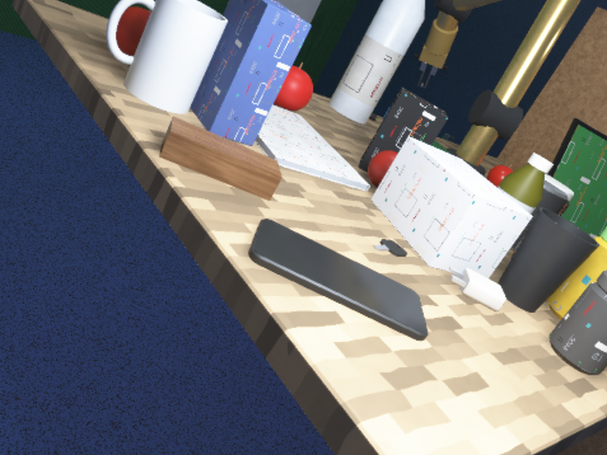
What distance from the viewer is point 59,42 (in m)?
0.694

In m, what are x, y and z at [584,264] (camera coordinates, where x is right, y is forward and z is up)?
(0.335, 0.676, -0.045)

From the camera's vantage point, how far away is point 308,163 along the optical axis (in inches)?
28.14

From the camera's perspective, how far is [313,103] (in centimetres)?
111.6

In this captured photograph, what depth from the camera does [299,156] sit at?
72.0cm

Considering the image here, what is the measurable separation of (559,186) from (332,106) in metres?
0.472

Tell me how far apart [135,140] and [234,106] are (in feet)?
0.470

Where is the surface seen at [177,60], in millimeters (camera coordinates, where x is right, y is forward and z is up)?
(-135, 631, 180)

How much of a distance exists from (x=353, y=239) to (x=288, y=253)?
137 millimetres

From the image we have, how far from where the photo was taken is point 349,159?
0.872 metres

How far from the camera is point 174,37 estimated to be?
62.1cm

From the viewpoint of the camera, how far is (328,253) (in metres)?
0.509

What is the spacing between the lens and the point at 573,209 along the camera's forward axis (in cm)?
111.6

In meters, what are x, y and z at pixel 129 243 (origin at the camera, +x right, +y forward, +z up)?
(-0.551, 1.869, -0.050)

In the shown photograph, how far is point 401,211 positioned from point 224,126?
0.751 feet

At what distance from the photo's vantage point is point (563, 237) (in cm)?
61.4
